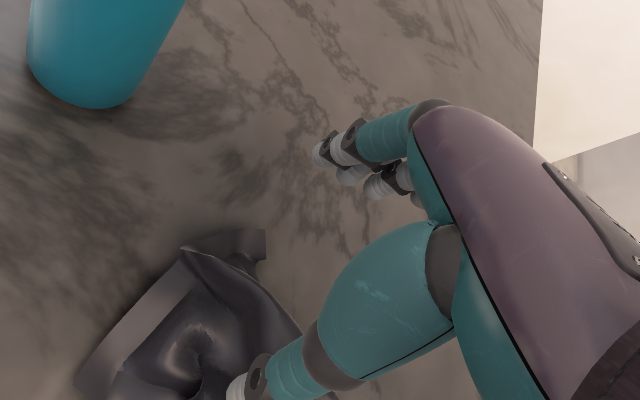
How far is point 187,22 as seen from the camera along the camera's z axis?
0.309m

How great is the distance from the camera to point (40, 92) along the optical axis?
0.786ft

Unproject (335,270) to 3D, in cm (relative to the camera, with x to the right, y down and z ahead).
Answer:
(1.2, 5.2, 32.5)

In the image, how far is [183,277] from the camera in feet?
0.783

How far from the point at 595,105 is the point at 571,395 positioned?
192.7 cm

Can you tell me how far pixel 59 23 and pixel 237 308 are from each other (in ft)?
0.515

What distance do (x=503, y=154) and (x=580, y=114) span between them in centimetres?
191.0

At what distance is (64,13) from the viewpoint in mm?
185

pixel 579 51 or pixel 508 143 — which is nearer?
pixel 508 143

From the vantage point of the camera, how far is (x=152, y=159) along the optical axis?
266mm

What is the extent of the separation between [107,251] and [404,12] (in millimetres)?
397

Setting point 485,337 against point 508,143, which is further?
point 508,143

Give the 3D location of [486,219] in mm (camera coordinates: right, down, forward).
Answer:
(35, 4, 91)

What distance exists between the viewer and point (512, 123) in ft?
1.829

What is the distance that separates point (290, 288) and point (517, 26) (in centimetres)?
57.5

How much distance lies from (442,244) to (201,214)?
20.5cm

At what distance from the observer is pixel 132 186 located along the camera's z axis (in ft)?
0.835

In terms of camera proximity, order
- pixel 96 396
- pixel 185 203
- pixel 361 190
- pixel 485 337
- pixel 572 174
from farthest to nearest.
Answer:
pixel 572 174, pixel 361 190, pixel 185 203, pixel 96 396, pixel 485 337

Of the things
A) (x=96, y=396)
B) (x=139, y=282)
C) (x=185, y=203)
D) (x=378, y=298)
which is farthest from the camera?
(x=185, y=203)

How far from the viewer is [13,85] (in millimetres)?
233

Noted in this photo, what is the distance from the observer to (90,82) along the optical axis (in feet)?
0.736

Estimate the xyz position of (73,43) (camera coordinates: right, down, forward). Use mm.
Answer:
(-112, -71, 199)

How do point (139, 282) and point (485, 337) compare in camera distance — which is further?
point (139, 282)
